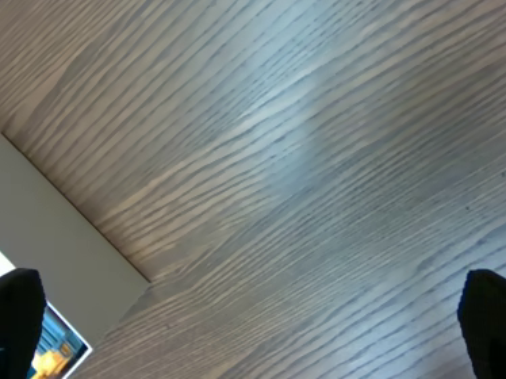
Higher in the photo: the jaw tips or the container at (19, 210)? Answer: The container at (19, 210)
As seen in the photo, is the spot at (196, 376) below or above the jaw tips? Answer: Below
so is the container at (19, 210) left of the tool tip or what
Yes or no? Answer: Yes
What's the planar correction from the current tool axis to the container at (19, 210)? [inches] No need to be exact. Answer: Left 7 inches; down 5 inches
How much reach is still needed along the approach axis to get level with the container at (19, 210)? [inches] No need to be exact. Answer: Approximately 8 inches
